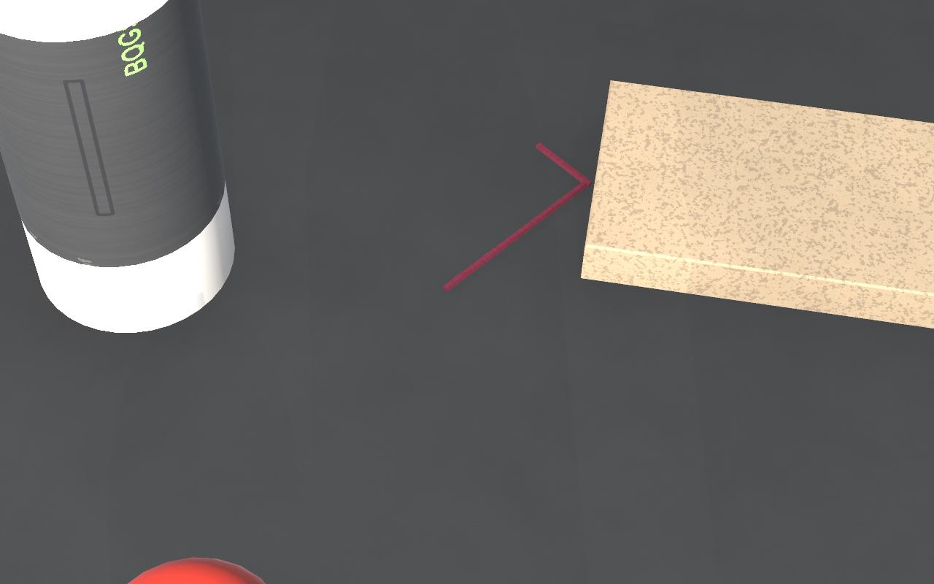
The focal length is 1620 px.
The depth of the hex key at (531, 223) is 64.3 centimeters.
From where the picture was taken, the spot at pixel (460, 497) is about 57.0 centimeters away.
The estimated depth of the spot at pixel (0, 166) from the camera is 65.9 centimeters.
